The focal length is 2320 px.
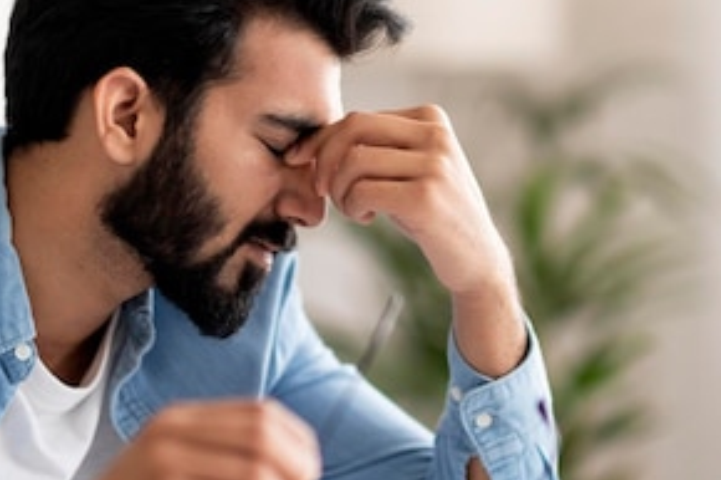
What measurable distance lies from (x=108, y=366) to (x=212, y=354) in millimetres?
87

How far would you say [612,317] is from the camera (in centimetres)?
384

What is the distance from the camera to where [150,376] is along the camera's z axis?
1925 mm

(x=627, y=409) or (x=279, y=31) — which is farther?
(x=627, y=409)

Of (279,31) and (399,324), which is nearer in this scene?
(279,31)

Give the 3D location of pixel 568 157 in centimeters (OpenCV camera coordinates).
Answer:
(36, -14, 410)

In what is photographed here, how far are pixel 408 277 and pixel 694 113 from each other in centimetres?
60

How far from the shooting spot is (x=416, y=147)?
179 centimetres

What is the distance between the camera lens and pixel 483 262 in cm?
183

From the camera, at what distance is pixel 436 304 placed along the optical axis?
375 centimetres

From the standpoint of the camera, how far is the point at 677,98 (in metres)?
4.01

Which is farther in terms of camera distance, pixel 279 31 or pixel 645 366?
pixel 645 366

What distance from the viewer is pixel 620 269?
3.84 meters

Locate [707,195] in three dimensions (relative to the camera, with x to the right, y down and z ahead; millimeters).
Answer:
(581, -74, 3919)

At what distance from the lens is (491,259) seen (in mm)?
1840

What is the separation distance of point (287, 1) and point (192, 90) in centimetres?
10

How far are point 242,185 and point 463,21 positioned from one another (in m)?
1.95

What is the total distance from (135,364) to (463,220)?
302 millimetres

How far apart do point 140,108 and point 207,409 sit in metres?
0.78

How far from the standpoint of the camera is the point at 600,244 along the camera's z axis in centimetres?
380

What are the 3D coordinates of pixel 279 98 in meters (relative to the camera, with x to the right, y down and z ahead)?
(-0.06, -0.11, 1.80)
